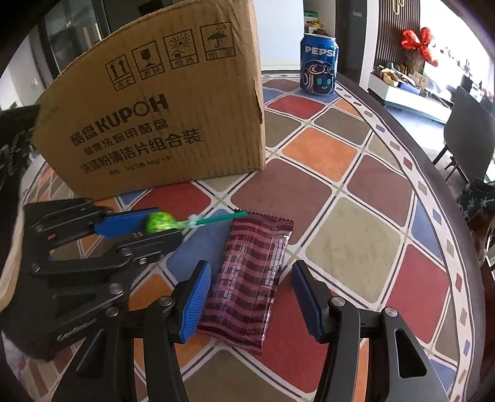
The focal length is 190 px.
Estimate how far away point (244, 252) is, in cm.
12.7
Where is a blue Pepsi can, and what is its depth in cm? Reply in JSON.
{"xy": [320, 74], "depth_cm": 22.8}
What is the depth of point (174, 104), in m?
0.103
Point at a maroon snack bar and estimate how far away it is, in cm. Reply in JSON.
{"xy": [238, 306], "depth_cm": 10.7}
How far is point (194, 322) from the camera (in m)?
0.076
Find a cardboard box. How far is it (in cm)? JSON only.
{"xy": [162, 102], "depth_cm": 10.0}
